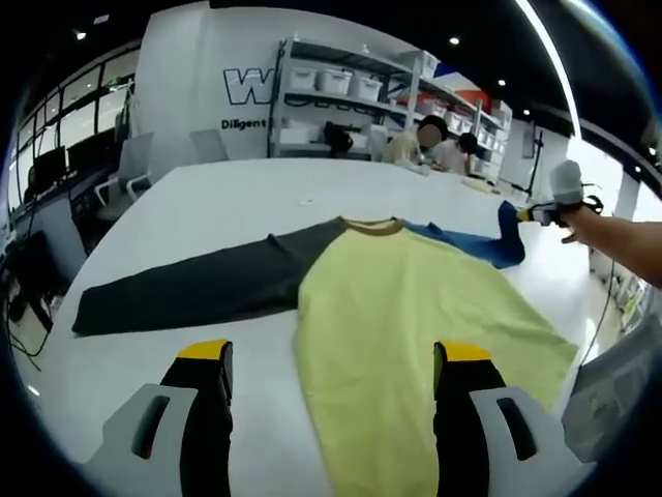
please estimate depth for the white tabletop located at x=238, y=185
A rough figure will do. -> 54 cm
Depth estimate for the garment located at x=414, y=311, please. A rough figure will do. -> 23 cm
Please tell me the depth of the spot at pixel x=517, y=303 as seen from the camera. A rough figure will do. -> 24 cm
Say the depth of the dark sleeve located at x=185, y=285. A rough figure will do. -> 21 cm
